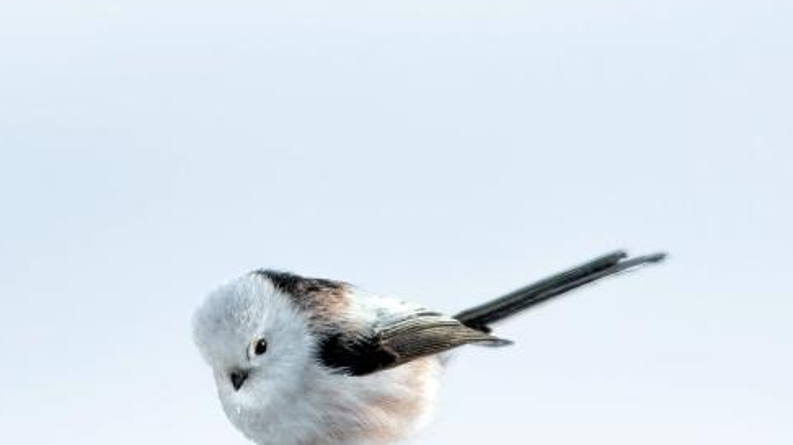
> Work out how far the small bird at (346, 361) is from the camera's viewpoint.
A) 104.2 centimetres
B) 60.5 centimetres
B
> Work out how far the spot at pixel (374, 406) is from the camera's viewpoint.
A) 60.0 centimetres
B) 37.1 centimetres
A
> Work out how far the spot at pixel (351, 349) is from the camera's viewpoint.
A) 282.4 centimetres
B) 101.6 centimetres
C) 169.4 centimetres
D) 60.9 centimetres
D
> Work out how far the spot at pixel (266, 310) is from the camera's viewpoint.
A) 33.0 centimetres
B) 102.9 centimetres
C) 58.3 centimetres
C
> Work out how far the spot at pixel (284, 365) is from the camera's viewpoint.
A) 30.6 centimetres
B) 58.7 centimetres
B
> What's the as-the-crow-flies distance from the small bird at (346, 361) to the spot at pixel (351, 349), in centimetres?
0.6 centimetres
